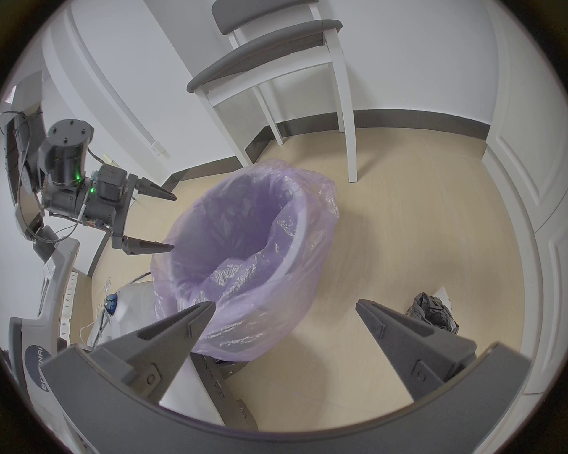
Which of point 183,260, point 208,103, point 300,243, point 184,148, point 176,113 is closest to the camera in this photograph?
point 300,243

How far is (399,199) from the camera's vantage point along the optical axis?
0.374 meters

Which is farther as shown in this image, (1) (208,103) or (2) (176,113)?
(2) (176,113)

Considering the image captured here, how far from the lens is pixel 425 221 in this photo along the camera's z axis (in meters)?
0.314

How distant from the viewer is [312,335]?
28.5cm

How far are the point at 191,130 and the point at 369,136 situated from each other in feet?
2.756

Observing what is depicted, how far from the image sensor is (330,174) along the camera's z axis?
1.718 feet

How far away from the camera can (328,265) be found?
35.8cm

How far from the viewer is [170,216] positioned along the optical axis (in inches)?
32.05

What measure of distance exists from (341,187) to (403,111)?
524 mm

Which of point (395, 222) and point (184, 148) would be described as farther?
point (184, 148)

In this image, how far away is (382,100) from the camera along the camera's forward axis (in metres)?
0.477

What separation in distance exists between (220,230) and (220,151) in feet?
2.003

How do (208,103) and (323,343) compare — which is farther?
(208,103)

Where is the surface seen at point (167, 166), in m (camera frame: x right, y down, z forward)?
(-0.879, -0.462, 0.940)

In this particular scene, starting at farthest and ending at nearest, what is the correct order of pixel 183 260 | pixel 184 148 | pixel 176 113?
pixel 184 148 → pixel 176 113 → pixel 183 260

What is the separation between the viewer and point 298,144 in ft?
2.346

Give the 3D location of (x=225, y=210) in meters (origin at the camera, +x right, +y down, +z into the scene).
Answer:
(-0.102, -0.029, 0.258)

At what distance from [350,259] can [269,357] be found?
299 millimetres

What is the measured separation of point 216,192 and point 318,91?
68.9cm

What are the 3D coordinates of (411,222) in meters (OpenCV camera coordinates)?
(0.334, -0.013, 0.330)

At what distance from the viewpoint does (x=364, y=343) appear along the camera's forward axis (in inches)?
9.47

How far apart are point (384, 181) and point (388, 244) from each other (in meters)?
0.222
